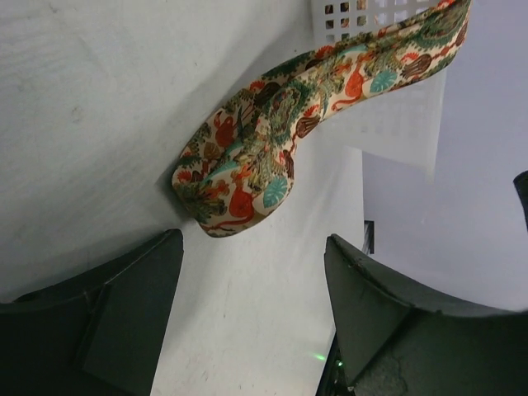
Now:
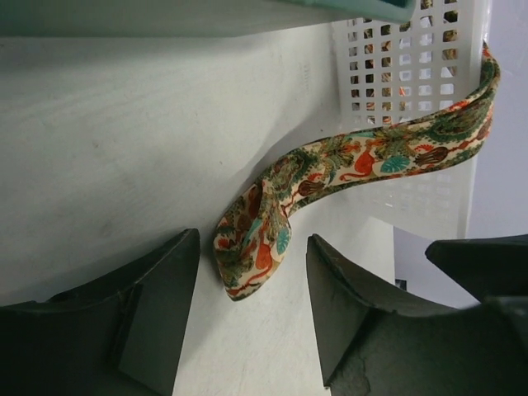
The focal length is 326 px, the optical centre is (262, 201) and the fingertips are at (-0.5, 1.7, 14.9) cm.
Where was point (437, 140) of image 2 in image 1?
[422, 46]
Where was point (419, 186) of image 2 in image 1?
[394, 105]
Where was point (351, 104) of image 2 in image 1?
[325, 22]
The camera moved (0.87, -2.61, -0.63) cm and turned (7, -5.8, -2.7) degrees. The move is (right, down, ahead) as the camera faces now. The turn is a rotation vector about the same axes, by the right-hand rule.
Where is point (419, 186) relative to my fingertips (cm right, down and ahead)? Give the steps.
Same point in image 1: (394, 105)
Lens distortion: small
Without the rotation = (394, 105) rotated by (-7, 5.8, 2.7) degrees = (434, 151)
Disparity in y = 151 - 186 = -35 px
Pixels from centre = 151 - 201 = -50 px
Depth = (focal length × move down - pixels from centre × move ahead) / disparity = (326 × (-2.61) - (-50) × (-0.63)) / (-35) = (-850.86 - 31.5) / (-35) = -882.36 / (-35) = 25.2 cm
Right of the camera ≈ 12.3 cm
Down from the camera ≈ -1.2 cm
Offset = (right, down, depth) - fingertips = (12.3, -1.2, 25.2) - (-0.5, 1.7, 14.9) = (12.8, -2.9, 10.3) cm
If I closed now, would that point be between the fingertips? no
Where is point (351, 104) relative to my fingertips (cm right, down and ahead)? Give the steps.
Same point in image 1: (325, 22)
Lens distortion: small
Without the rotation = (325, 22) rotated by (-7, 5.8, 2.7) degrees = (363, 71)
Disparity in y = 71 - 104 = -33 px
Pixels from centre = 71 - 201 = -130 px
Depth = (focal length × move down - pixels from centre × move ahead) / disparity = (326 × (-2.61) - (-130) × (-0.63)) / (-33) = (-850.86 - 81.9) / (-33) = -932.76 / (-33) = 28.3 cm
Right of the camera = (x - centre x) × depth / focal length = (351 - 262) × 28.3 / 326 = 7.7 cm
Down from the camera = (y - centre y) × depth / focal length = (104 - 201) × 28.3 / 326 = -8.4 cm
Offset = (right, down, depth) - fingertips = (7.7, -8.4, 28.3) - (-0.5, 1.7, 14.9) = (8.2, -10.1, 13.4) cm
If I closed now, would that point be between the fingertips? no
